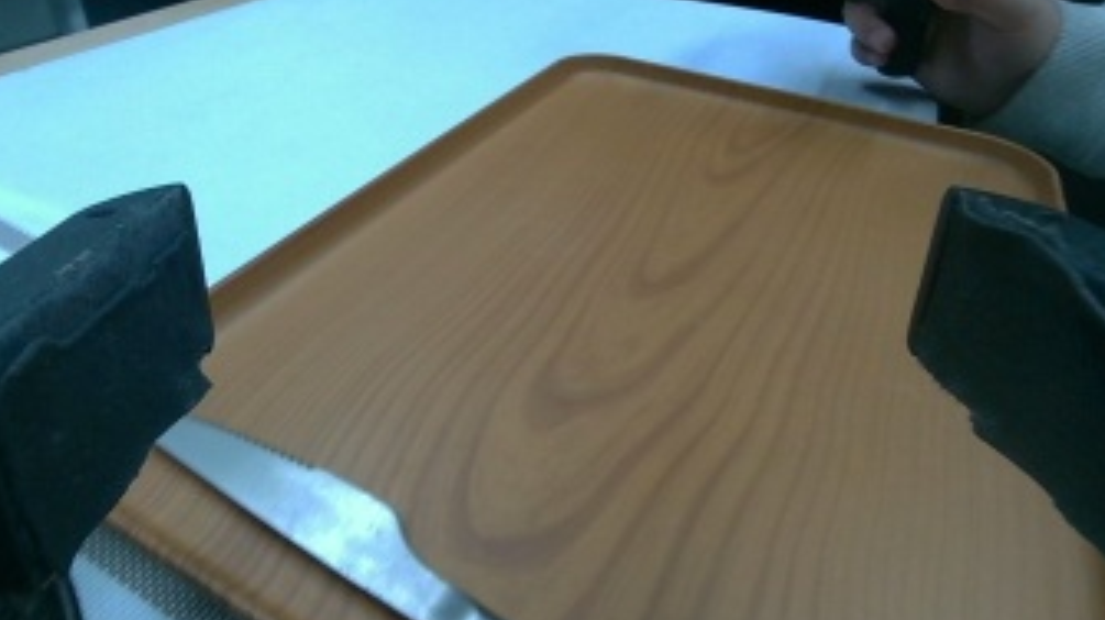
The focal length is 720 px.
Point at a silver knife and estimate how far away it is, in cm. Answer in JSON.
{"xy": [301, 499], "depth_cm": 18.4}
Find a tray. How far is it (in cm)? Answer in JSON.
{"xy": [572, 338], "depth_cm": 24.3}
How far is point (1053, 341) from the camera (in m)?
0.065
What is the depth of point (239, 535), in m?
0.175
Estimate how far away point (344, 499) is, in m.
0.184
